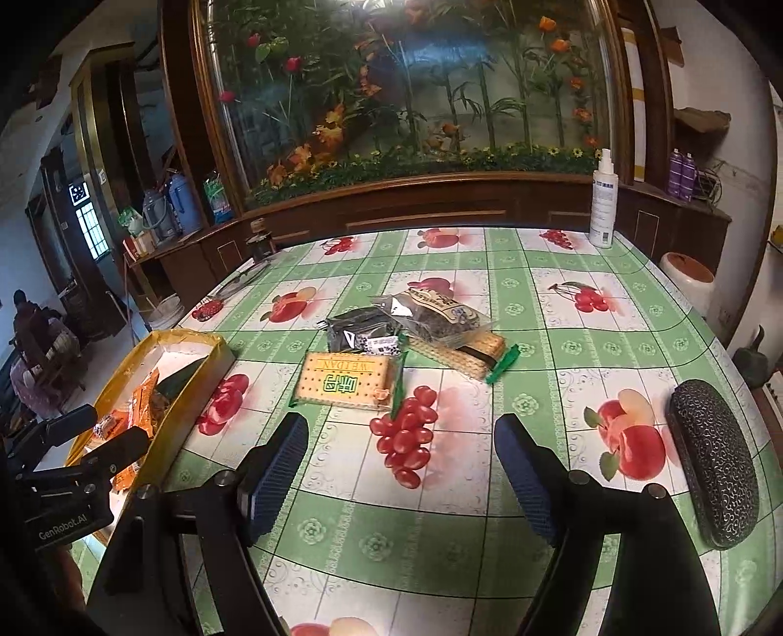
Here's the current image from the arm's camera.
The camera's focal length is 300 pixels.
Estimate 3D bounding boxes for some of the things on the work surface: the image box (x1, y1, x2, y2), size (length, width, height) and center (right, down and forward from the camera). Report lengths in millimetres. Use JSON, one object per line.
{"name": "biscuit packet", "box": [401, 331, 519, 385], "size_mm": [97, 46, 20], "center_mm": [66, 34, 271]}
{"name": "biscuit packet", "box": [289, 352, 405, 413], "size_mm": [100, 44, 30], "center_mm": [-39, 60, 258]}

